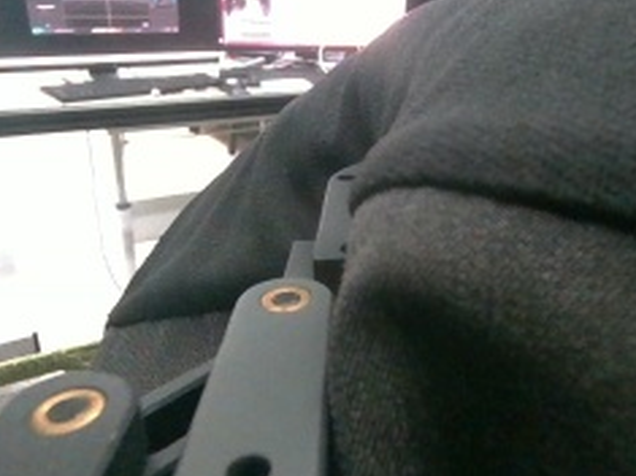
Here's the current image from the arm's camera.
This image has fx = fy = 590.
Q1. Okay, pixel x=98, y=68 versus pixel x=182, y=106: which one's closer to the camera?
A1. Pixel x=182, y=106

Q2. Depth of pixel x=63, y=193 from the viewer? (Unit: m)
A2. 1.69m

Q3. Depth reading at pixel x=142, y=193? (Unit: m)
A3. 1.89m

Q4. What is the Euclidean distance between pixel x=98, y=68 and pixel x=288, y=396? (Unit: m)
A4. 1.82m

